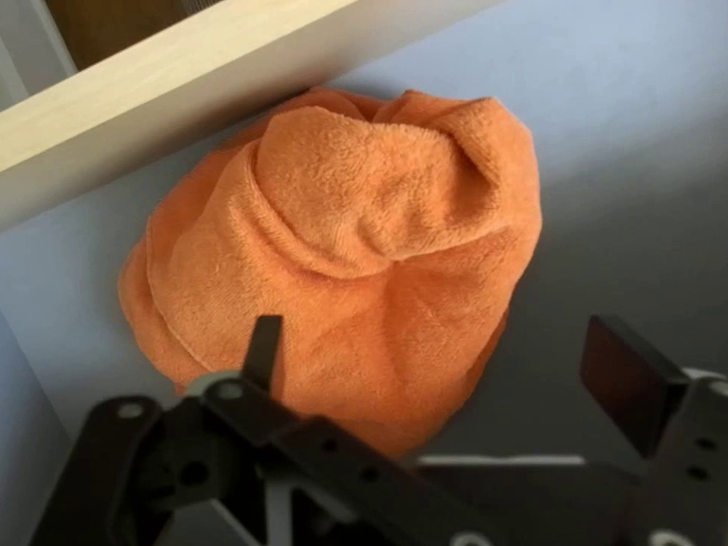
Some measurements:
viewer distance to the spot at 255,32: 245mm.
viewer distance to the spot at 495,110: 291mm.
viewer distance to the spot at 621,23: 411mm.
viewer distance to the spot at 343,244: 295mm.
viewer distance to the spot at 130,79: 248mm.
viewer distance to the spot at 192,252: 327mm.
